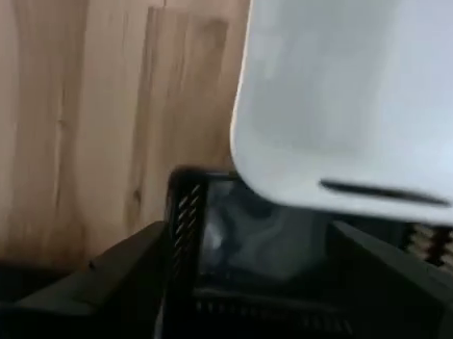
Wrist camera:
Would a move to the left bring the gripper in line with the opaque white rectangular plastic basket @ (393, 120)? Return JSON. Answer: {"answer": false}
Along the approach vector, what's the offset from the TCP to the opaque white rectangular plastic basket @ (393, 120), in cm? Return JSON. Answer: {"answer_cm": 10.1}
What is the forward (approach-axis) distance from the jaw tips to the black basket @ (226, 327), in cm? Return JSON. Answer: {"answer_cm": 7.8}
